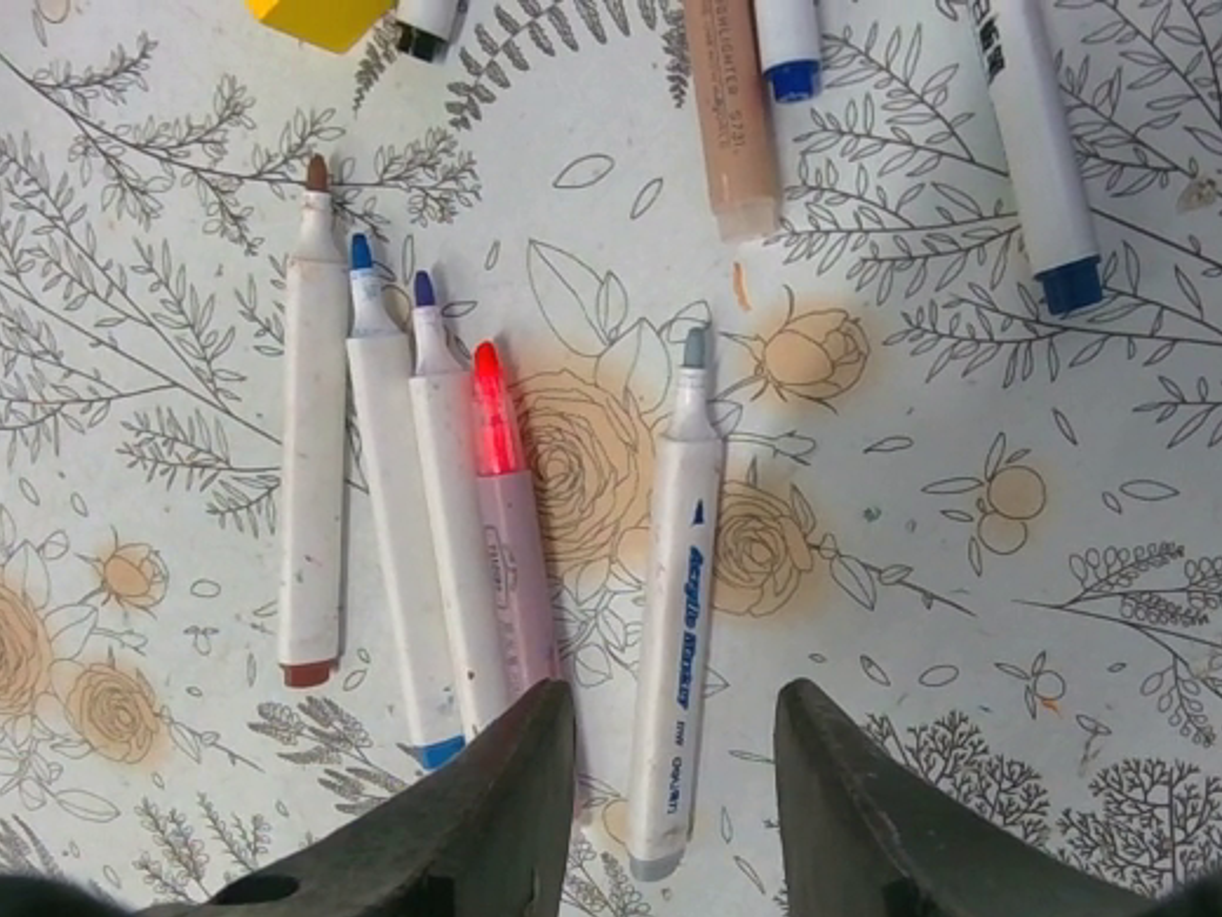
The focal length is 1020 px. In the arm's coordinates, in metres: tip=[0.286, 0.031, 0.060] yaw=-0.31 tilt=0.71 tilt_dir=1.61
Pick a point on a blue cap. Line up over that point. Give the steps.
Blue cap: pixel (795, 76)
Going straight down, the gripper lands at: (755, 608)
Gap right in the image ~ 0.008 m
Gap up in the image ~ 0.095 m
Image right, in the arm's axes = (cos(yaw), sin(yaw)) = (cos(-0.31), sin(-0.31)) = (0.952, -0.305)
Image up, in the arm's axes = (-sin(yaw), cos(yaw)) = (0.305, 0.952)
Move = gap right * image right + gap up * image up = 0.008 * (0.952, -0.305) + 0.095 * (0.305, 0.952) = (0.037, 0.088) m
New position = tip + move = (0.286, 0.031) + (0.037, 0.088) = (0.323, 0.119) m
Distance to move = sqrt(0.037**2 + 0.088**2) = 0.095 m
Already lined up (within 0.02 m)? 0.095 >= 0.02, so no
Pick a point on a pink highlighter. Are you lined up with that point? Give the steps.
Pink highlighter: pixel (511, 530)
Going straight down, the gripper lands at: (755, 608)
Gap right in the image ~ -0.048 m
Gap up in the image ~ 0.015 m
Image right, in the arm's axes = (cos(yaw), sin(yaw)) = (cos(-0.31), sin(-0.31)) = (0.952, -0.305)
Image up, in the arm's axes = (-sin(yaw), cos(yaw)) = (0.305, 0.952)
Move = gap right * image right + gap up * image up = -0.048 * (0.952, -0.305) + 0.015 * (0.305, 0.952) = (-0.041, 0.029) m
New position = tip + move = (0.286, 0.031) + (-0.041, 0.029) = (0.245, 0.060) m
Distance to move = sqrt((-0.041)**2 + 0.029**2) = 0.050 m
Lined up (within 0.02 m)? 0.050 >= 0.02, so no
